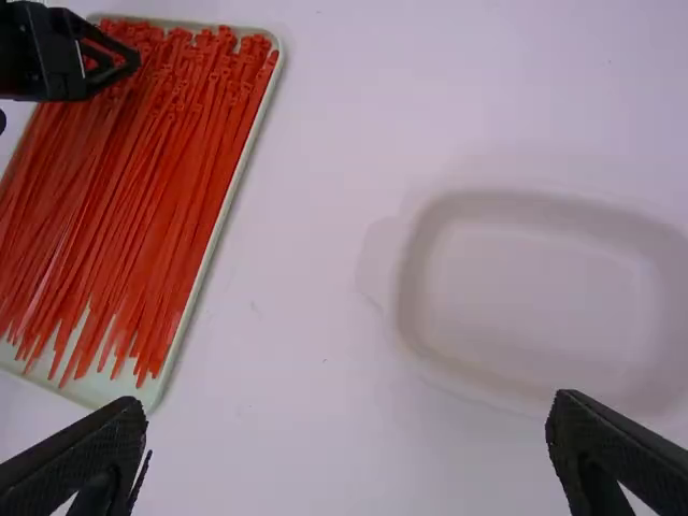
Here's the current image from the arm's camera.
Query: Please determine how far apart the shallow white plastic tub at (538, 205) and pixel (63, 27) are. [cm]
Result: 37.1 cm.
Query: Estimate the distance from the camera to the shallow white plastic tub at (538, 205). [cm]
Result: 29.5 cm.
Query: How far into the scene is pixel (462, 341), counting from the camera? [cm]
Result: 30.2 cm.
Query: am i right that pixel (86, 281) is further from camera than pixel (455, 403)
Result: Yes.
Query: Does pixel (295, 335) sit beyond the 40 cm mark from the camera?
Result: No.
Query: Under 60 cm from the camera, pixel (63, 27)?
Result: Yes.
